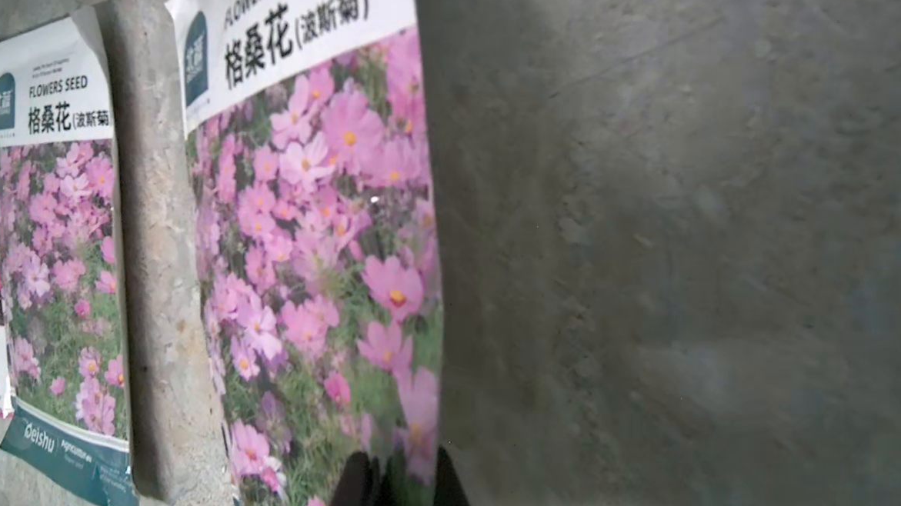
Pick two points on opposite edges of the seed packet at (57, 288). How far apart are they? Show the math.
Actual size ~ 17.2 cm
Edges: (41, 27), (71, 490)
Apparent size = sqrt((71 - 41)**2 + (490 - 27)**2) = 464 px
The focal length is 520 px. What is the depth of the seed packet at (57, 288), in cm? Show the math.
Depth = focal length * actual size / apparent size = 520 * 17.2 / 464 = 19.3 cm
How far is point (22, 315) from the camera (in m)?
0.216
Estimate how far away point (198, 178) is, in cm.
13.9
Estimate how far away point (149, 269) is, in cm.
18.2
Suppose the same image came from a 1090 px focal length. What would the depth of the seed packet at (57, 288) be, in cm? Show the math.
Depth = focal length * actual size / apparent size = 1090 * 17.2 / 464 = 40.4 cm
